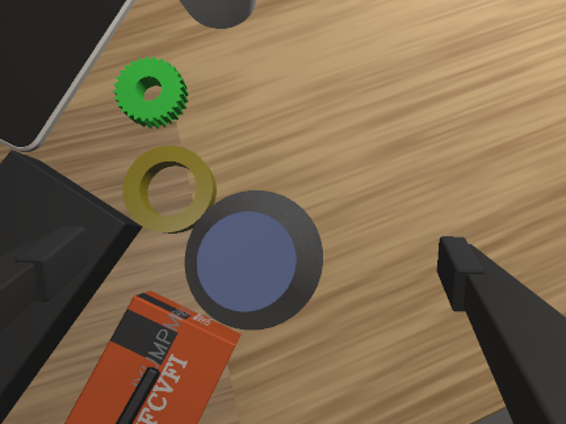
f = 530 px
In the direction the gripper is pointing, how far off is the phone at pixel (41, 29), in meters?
0.212 m.
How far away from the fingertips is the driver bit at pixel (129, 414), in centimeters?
18.4 cm.
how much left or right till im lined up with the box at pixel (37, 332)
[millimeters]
Left: 133 mm.
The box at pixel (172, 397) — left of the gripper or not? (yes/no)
Yes.
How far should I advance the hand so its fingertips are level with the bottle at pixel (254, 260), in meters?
0.027 m.
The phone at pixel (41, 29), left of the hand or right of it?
Left.
